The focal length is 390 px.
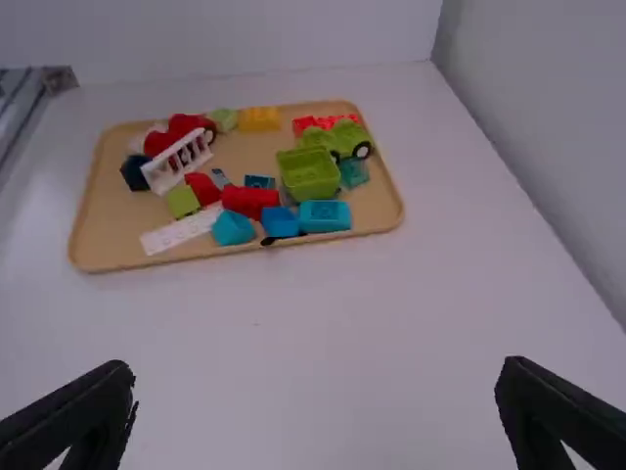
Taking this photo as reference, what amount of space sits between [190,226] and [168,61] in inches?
14.53

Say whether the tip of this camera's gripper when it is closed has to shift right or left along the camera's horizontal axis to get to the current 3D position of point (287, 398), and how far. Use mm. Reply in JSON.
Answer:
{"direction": "left", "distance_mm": 24}

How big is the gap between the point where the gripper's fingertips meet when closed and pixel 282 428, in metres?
0.246

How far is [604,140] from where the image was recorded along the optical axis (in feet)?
1.289

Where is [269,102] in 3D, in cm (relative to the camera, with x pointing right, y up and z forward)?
(-7.2, 22.1, 61.6)

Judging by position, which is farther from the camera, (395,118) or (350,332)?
(395,118)

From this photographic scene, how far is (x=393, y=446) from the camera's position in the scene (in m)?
0.301

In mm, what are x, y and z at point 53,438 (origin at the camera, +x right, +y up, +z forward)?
(-46, -35, 68)

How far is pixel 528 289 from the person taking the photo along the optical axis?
39.5 cm

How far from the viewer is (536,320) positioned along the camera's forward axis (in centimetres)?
37.2

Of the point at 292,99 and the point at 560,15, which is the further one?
the point at 292,99

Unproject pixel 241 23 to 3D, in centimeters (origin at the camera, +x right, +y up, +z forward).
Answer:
(-11.8, 34.7, 61.3)

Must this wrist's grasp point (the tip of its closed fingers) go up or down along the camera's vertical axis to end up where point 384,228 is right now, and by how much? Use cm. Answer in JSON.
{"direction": "up", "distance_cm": 4.7}

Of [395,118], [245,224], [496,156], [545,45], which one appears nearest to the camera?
[245,224]

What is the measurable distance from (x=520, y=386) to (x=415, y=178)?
440 mm

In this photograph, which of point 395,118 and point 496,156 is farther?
point 395,118

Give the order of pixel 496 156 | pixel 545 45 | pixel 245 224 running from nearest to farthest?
pixel 245 224 < pixel 545 45 < pixel 496 156

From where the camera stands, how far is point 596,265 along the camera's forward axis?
0.419 m

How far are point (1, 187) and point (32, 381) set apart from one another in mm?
288

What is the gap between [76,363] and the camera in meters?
0.342

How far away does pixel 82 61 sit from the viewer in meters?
0.618

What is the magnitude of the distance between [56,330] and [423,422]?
0.345m

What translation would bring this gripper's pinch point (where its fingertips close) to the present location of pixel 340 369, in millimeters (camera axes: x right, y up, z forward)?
(23, -81, 246)

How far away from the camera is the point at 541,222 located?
45.5 cm

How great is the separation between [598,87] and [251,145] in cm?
41.0

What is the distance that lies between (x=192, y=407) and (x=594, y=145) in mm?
477

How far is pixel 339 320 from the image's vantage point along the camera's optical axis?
37.1 cm
